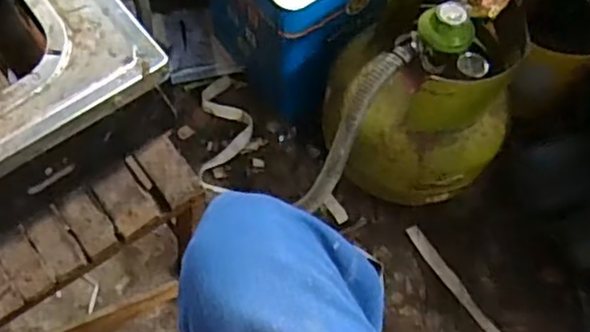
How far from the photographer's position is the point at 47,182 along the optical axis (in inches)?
19.56

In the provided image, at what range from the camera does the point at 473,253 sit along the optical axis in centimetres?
96.8

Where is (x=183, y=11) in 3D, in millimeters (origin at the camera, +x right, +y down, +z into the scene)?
(-197, -270, 1141)

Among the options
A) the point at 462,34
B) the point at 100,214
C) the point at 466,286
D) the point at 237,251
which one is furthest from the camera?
the point at 466,286

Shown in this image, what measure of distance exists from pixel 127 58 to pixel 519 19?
50.3 cm

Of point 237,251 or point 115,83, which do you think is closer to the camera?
point 237,251

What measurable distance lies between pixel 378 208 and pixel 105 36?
22.64 inches

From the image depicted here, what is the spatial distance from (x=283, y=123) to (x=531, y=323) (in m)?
0.480

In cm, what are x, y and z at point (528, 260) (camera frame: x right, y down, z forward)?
(33.8, 13.8, 93.4)

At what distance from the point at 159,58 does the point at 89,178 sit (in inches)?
5.12

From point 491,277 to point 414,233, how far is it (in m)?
0.130

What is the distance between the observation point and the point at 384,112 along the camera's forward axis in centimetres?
81.7

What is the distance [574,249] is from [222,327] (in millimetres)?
677

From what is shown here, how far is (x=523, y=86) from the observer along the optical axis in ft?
3.080

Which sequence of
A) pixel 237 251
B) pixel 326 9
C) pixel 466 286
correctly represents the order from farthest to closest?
pixel 466 286
pixel 326 9
pixel 237 251

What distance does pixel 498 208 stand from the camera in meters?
0.961

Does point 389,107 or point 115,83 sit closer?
point 115,83

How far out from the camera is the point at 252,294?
386 mm

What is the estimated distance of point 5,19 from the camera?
661mm

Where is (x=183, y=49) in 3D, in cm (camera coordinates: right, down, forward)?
(-19.0, -19.6, 109.7)

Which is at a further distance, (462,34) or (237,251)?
(462,34)

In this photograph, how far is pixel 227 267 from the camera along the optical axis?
0.400m

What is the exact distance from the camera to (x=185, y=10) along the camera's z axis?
1.147 meters
